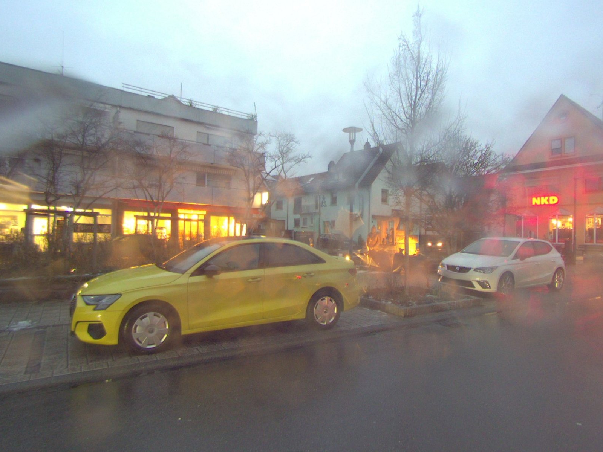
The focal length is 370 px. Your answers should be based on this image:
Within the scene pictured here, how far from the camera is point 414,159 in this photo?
8407 mm

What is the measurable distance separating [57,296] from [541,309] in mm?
11890

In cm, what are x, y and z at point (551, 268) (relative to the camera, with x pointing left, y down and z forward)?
(-688, 112, 1030)

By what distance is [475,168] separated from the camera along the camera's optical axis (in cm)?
1711

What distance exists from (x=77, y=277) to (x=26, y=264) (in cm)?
115

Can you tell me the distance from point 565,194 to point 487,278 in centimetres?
2892

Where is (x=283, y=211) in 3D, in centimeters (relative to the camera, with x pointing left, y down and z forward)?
(244, -183, 4910)

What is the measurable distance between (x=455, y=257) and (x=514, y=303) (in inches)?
71.8

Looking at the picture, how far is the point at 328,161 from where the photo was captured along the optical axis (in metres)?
47.2

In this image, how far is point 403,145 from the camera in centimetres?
841

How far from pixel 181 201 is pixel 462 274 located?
19900 mm

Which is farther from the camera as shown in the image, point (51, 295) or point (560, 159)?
point (560, 159)

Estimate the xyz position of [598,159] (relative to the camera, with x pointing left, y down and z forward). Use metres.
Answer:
(-23.30, -5.03, 29.55)

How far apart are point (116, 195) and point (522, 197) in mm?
33612

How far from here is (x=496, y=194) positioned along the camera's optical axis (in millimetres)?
18647

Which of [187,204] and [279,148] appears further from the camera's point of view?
[187,204]

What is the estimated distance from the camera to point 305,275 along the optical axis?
227 inches

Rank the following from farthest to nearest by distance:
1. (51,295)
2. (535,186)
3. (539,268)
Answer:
1. (535,186)
2. (539,268)
3. (51,295)

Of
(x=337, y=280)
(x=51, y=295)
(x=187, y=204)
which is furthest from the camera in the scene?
(x=187, y=204)

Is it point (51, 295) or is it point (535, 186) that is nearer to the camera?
point (51, 295)

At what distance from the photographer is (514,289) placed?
9.83 meters

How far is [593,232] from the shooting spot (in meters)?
30.2

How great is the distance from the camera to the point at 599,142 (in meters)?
29.9
